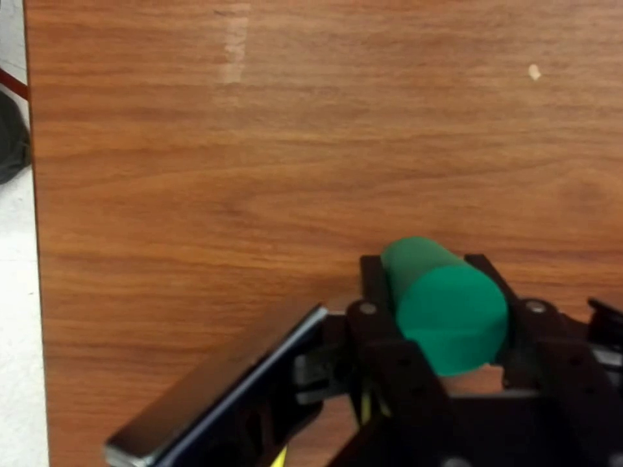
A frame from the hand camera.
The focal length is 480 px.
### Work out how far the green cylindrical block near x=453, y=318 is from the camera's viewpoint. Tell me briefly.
The range from the camera to the green cylindrical block near x=453, y=318 is 128 mm.

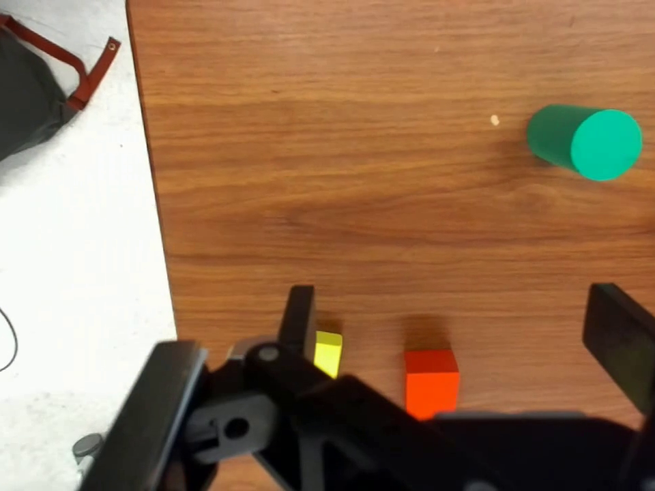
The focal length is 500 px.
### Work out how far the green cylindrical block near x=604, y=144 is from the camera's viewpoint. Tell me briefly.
The range from the camera to the green cylindrical block near x=604, y=144 is 205 mm.

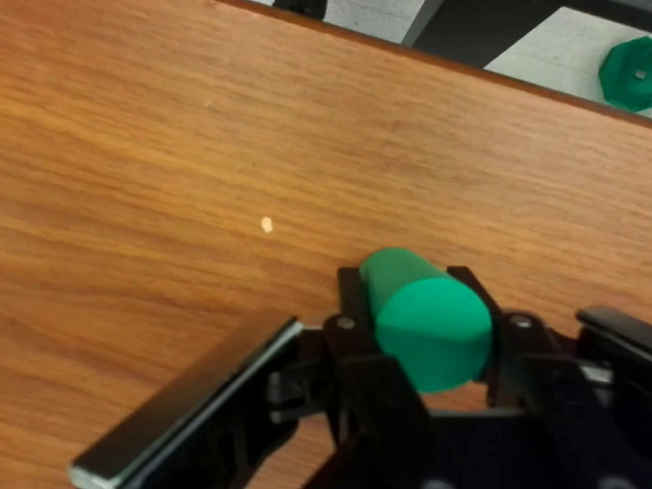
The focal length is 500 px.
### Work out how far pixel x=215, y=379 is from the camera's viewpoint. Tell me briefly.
The range from the camera to pixel x=215, y=379 is 102 mm.

